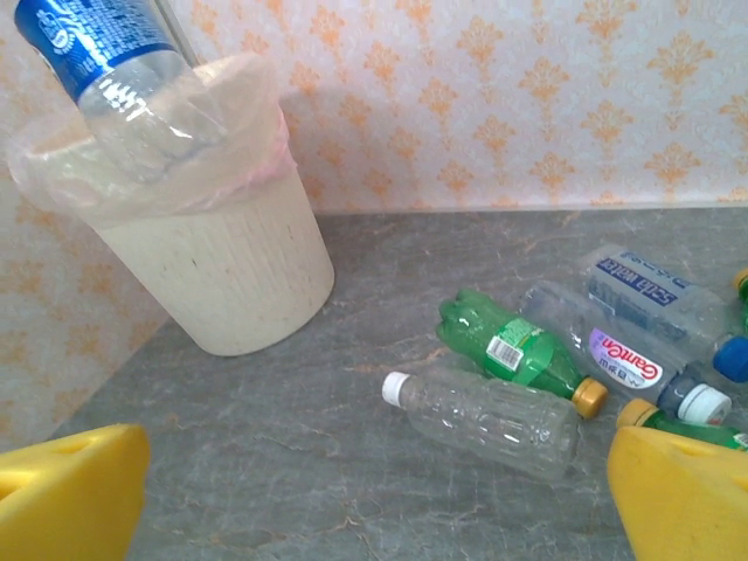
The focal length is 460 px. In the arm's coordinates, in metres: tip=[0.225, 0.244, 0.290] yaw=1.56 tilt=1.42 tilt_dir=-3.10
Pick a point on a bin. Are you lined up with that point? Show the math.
Bin: at (222, 268)
Spot straight below the gripper: below the image
Gap right in the image: about -0.225 m
Gap up in the image: about 0.354 m
Image right, in the arm's axes = (cos(yaw), sin(yaw)) = (cos(1.56), sin(1.56)) = (0.011, 1.000)
Image up, in the arm's axes = (-sin(yaw), cos(yaw)) = (-1.000, 0.011)
Move = gap right * image right + gap up * image up = -0.225 * (0.011, 1.000) + 0.354 * (-1.000, 0.011) = (-0.356, -0.221) m
New position = tip + move = (0.225, 0.244) + (-0.356, -0.221) = (-0.131, 0.023) m
Distance to move = sqrt((-0.356)^2 + (-0.221)^2) = 0.419 m
Lined up (within 0.02 m)? 0.419 >= 0.02, so no
